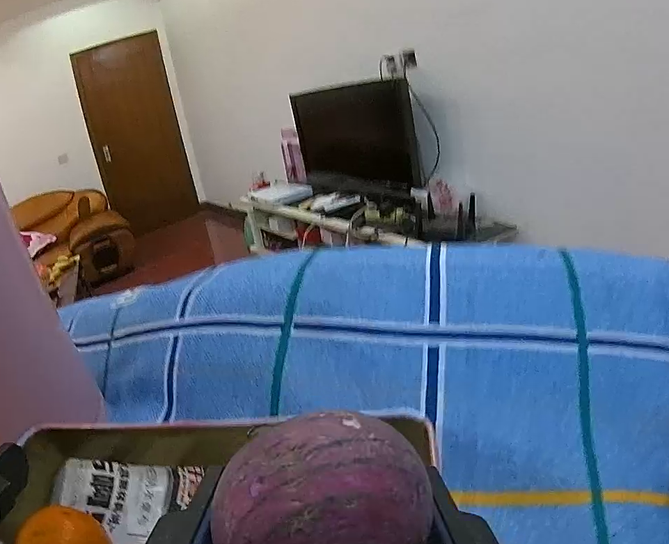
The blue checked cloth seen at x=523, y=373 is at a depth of 18.9 centimetres.
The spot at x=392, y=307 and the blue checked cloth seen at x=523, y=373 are 7.6 centimetres apart.
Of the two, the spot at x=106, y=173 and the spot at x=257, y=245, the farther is the spot at x=106, y=173.
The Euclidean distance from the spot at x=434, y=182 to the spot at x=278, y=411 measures 158.4 centimetres.
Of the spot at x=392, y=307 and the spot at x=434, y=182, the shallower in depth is the spot at x=392, y=307.
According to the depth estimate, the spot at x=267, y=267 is 27.2 centimetres from the camera.
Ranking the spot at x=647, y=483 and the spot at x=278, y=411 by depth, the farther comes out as the spot at x=278, y=411.
